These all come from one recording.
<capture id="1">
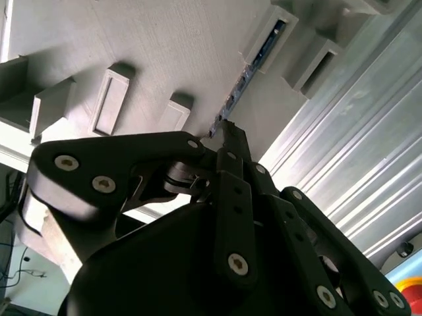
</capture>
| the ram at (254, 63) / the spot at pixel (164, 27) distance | 6.4 cm. |
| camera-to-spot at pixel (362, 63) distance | 18.3 cm. |
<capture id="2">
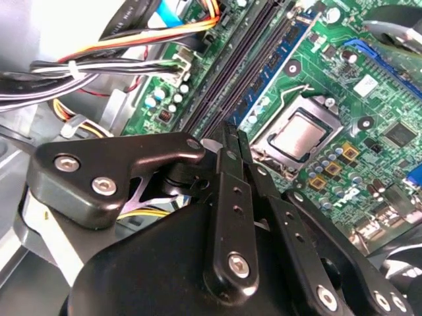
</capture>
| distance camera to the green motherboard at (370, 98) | 19.2 cm. |
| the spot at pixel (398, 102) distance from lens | 19.2 cm. |
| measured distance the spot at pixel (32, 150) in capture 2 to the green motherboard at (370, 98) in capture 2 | 23.1 cm. |
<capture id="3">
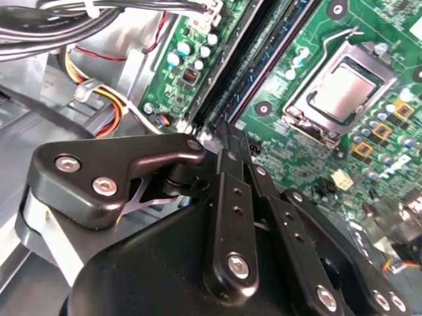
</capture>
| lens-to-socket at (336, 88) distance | 17.6 cm. |
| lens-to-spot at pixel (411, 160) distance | 21.0 cm. |
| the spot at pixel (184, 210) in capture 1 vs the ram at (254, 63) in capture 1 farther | The ram at (254, 63) in capture 1. |
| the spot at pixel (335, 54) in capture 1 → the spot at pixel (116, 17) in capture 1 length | 13.9 cm. |
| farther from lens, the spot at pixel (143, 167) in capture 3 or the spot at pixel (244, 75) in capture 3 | The spot at pixel (244, 75) in capture 3. |
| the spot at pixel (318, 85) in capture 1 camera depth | 16.4 cm. |
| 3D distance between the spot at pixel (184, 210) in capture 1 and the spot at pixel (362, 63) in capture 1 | 17.3 cm. |
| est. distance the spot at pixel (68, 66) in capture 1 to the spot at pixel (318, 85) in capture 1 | 17.3 cm. |
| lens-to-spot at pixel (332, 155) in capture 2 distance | 21.1 cm. |
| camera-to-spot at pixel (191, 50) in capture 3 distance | 16.8 cm. |
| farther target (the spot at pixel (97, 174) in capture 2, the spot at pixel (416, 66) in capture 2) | The spot at pixel (416, 66) in capture 2. |
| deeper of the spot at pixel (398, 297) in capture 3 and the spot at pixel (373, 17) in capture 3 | The spot at pixel (373, 17) in capture 3. |
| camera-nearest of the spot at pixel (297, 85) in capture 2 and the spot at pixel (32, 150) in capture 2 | The spot at pixel (32, 150) in capture 2. |
